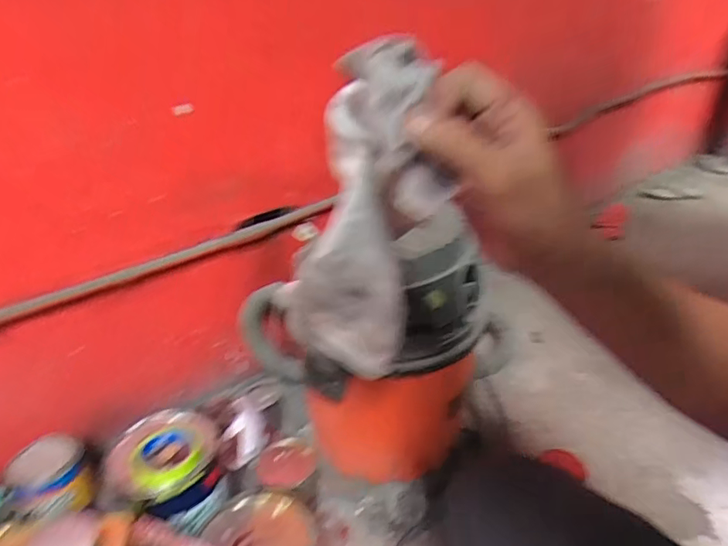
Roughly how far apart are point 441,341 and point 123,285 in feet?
1.753

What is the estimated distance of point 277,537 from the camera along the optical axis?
62.7 centimetres

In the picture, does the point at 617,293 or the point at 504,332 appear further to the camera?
the point at 504,332

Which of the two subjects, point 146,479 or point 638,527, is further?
point 146,479

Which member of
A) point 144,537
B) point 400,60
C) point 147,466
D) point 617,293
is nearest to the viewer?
point 400,60

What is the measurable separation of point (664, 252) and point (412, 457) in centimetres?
112.3

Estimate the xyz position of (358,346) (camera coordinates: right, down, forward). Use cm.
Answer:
(-0.6, 7.9, 54.6)

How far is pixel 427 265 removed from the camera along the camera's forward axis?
675 millimetres

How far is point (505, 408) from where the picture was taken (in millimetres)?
1044

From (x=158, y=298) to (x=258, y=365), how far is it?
0.876 ft

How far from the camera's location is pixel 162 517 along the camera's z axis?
700 millimetres

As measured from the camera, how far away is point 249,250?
0.965m

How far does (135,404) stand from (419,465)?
0.536 meters

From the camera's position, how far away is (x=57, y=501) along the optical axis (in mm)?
814

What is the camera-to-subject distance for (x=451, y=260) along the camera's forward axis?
2.289 ft

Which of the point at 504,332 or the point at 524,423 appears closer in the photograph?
the point at 524,423

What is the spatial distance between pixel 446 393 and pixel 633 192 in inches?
46.61

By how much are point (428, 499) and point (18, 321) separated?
27.50 inches

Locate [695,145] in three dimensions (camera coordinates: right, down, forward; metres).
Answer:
(1.039, -0.399, 1.607)

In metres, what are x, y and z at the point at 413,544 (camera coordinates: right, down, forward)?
(0.081, 0.443, 0.836)

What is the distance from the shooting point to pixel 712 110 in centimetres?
154.9

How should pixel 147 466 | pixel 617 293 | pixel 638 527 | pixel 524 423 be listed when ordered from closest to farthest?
pixel 617 293 < pixel 638 527 < pixel 147 466 < pixel 524 423

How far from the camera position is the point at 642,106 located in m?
1.341
